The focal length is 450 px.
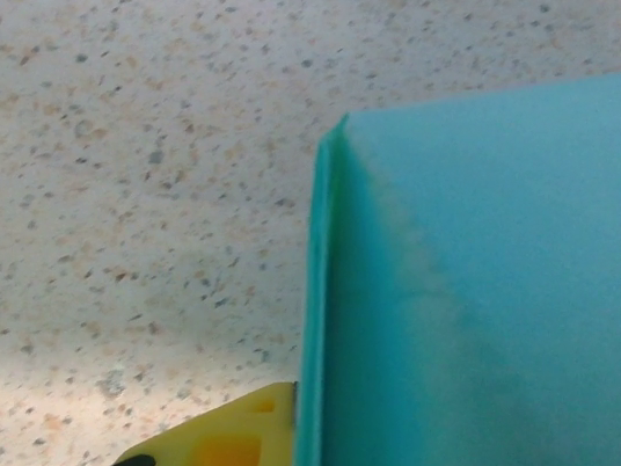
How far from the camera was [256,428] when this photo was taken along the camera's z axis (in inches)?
2.74

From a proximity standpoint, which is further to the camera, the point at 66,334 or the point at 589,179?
the point at 589,179

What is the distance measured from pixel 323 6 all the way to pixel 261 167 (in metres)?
0.066

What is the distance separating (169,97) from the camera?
0.149 metres

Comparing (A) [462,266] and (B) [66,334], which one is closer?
(B) [66,334]

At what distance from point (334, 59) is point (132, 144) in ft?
0.253

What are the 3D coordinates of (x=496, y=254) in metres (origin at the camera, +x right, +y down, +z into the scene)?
(0.067, 0.008, 0.161)

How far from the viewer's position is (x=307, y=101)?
6.32 inches

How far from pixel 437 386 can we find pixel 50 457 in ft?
0.387

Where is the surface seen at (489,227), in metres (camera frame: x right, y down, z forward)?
(0.065, -0.002, 0.163)

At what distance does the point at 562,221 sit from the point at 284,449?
144 millimetres

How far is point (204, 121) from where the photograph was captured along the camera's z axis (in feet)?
0.495

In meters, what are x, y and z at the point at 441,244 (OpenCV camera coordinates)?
(0.046, 0.004, 0.159)

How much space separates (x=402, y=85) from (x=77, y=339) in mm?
141

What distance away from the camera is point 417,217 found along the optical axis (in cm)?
16.1

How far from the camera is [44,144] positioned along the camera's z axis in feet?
0.453

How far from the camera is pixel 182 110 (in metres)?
0.150

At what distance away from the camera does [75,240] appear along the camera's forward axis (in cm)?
13.7

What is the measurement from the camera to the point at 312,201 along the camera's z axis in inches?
6.16

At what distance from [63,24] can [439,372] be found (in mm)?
165
